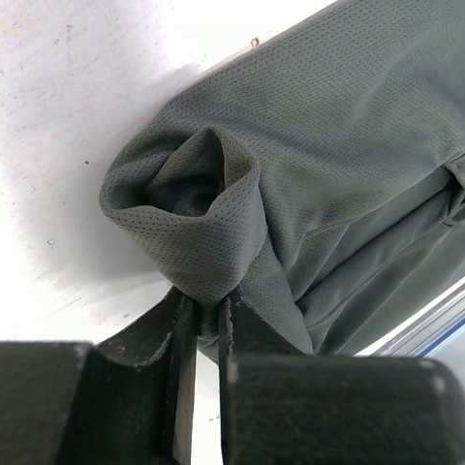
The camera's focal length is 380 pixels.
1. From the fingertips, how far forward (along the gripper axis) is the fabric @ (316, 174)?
2.7 cm
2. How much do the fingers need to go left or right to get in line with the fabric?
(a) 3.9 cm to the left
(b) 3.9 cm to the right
(b) 3.9 cm to the right
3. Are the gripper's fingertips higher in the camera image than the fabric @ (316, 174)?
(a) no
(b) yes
(a) no
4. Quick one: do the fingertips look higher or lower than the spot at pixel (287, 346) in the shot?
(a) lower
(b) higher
(b) higher
